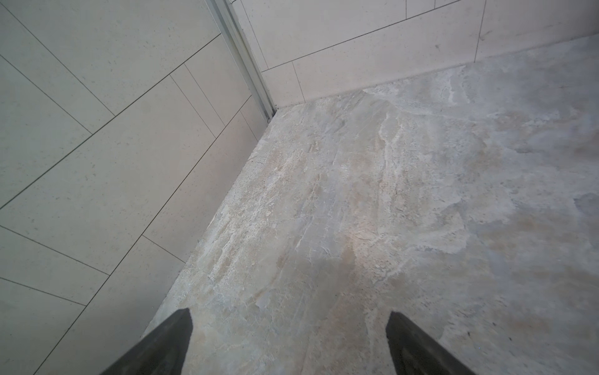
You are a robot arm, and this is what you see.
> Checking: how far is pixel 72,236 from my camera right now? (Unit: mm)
about 239 mm
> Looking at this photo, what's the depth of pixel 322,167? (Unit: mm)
about 304 mm
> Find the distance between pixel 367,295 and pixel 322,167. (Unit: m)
about 0.172 m
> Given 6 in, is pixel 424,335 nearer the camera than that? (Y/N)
Y
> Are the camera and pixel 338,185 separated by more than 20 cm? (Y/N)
Y
